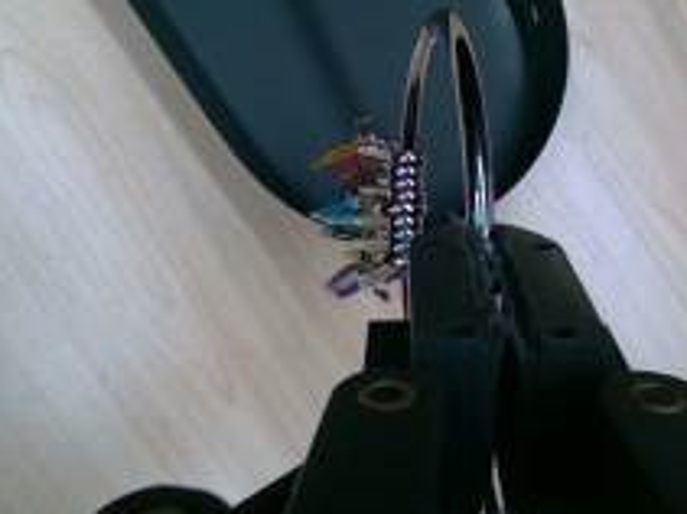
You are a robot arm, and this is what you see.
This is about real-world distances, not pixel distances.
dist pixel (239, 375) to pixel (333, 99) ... 131 mm
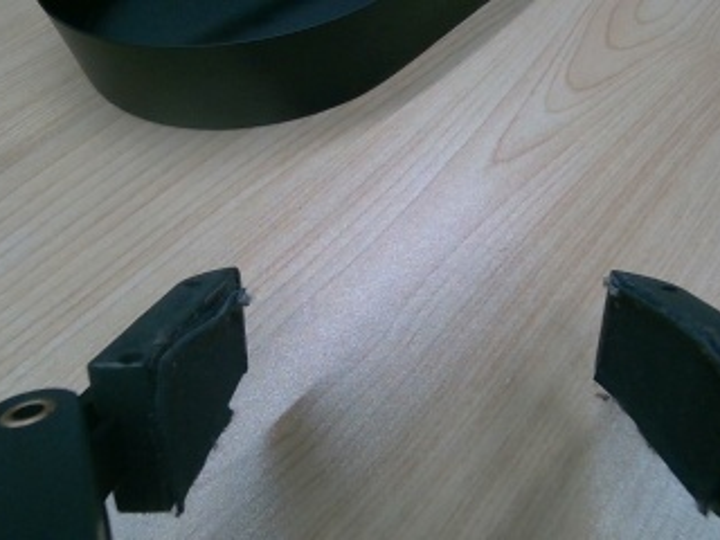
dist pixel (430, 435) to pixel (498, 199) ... 73 mm
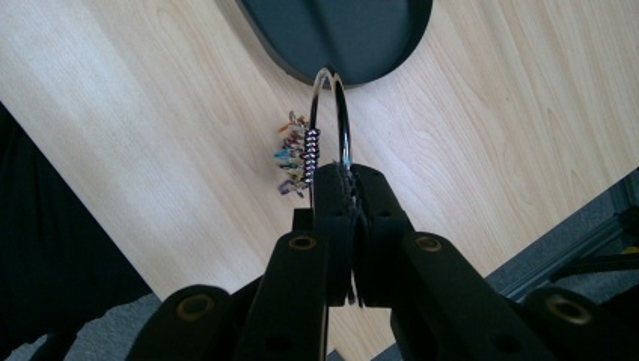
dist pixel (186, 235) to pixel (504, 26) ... 361 mm
